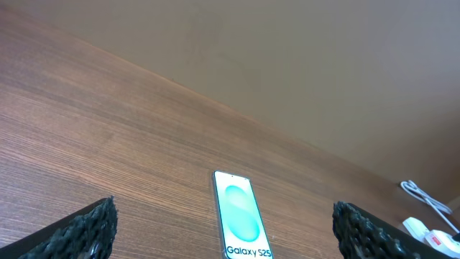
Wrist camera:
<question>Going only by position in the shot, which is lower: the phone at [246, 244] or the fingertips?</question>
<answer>the phone at [246, 244]</answer>
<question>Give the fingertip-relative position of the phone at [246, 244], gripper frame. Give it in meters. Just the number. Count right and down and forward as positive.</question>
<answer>(0.02, 0.19, 0.13)</answer>
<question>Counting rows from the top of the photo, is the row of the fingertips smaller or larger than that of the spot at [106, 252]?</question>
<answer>smaller</answer>
